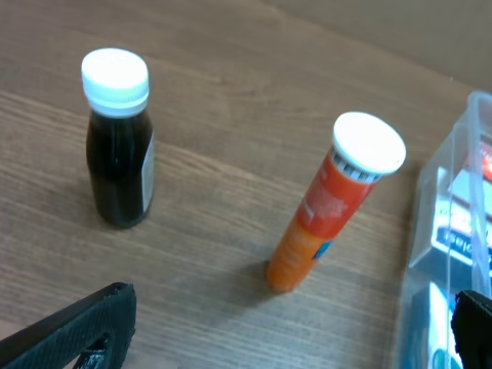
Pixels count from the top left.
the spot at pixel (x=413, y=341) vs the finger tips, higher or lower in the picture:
lower
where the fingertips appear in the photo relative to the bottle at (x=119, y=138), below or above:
below
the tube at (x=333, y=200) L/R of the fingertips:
right
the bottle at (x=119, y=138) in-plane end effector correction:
9 centimeters left; 2 centimeters up
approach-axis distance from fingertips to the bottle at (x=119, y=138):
10 centimeters
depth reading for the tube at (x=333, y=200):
15 centimeters
